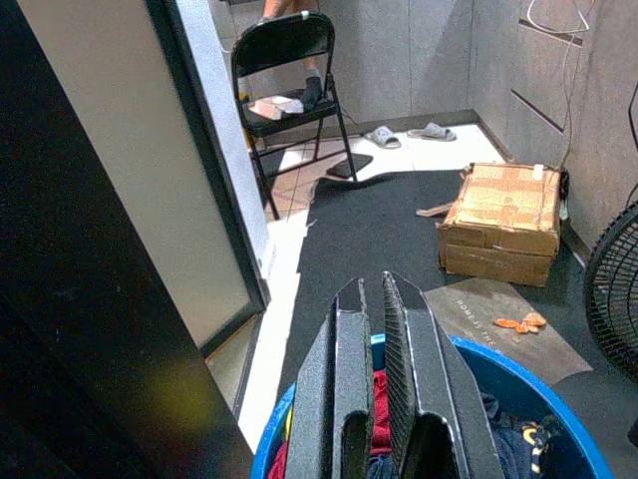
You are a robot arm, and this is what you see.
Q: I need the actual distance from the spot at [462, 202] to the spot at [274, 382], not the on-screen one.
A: The segment joining the spot at [462, 202] and the spot at [274, 382] has a length of 738 millimetres.
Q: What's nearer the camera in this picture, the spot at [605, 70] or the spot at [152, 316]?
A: Of the spot at [605, 70] and the spot at [152, 316], the camera is closer to the spot at [152, 316].
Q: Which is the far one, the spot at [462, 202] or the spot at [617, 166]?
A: Between the spot at [462, 202] and the spot at [617, 166], the object deeper in the scene is the spot at [462, 202].
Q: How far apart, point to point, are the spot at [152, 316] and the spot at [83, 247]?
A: The distance from the spot at [152, 316] to the spot at [83, 247] is 75 millimetres.
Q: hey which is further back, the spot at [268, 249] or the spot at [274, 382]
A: Ranking the spot at [268, 249] and the spot at [274, 382] by depth, the farther comes out as the spot at [268, 249].
